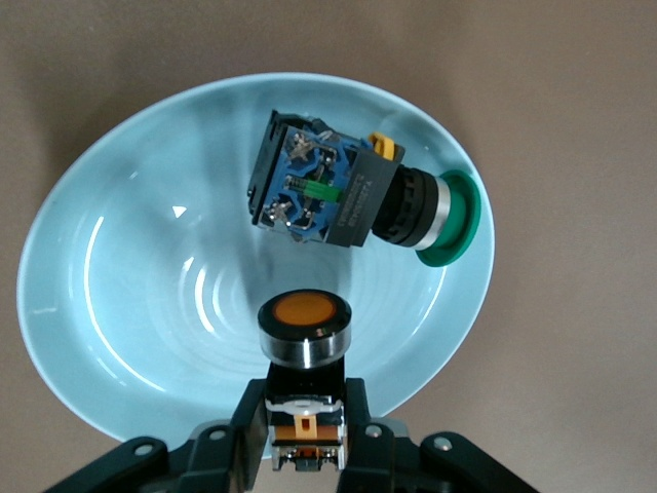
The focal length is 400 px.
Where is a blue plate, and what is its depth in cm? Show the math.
Pixel: (149, 272)
Edge pixels: (18, 290), (492, 218)
Size in the image = √((492 − 18)² + (290 − 218)²) = 479 px
Actual size ≈ 17.0 cm
Depth = focal length × actual size / size in the image = 400 × 17.0 / 479 = 14.2 cm
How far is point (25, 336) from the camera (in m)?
0.13
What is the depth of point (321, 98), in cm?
12.8
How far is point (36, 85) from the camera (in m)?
0.12
